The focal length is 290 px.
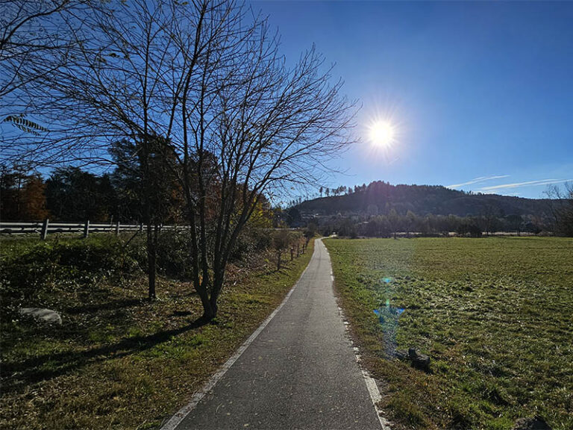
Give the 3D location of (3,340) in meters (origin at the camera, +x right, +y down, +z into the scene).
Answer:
(-4.80, 2.12, 4.87)

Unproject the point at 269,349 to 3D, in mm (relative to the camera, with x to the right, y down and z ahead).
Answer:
(-348, 2775, 5957)

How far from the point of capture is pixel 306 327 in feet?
24.8

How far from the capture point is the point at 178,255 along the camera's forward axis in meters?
13.1

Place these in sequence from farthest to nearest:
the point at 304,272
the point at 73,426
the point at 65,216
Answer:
the point at 304,272, the point at 65,216, the point at 73,426

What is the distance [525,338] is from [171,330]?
27.7 feet

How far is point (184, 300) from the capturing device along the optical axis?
32.0 ft

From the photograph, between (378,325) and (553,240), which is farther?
(553,240)

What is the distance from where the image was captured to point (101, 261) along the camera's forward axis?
9.58m

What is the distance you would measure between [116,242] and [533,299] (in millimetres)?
15876

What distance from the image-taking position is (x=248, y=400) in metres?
3.91

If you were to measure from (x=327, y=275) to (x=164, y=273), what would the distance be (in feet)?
32.6

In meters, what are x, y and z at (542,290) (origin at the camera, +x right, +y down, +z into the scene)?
(11.47, 3.36, 12.90)

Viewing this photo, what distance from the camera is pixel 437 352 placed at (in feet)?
19.8

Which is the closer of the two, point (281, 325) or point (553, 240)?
point (281, 325)

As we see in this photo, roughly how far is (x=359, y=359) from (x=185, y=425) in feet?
10.9

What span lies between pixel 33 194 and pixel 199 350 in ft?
74.4

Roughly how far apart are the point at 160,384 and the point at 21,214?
95.3 feet

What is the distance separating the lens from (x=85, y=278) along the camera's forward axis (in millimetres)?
8711

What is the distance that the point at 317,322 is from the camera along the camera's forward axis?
800 centimetres

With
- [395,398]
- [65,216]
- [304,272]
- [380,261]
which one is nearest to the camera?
[395,398]

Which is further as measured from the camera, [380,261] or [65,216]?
[380,261]

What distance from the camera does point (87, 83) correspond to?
18.5 ft
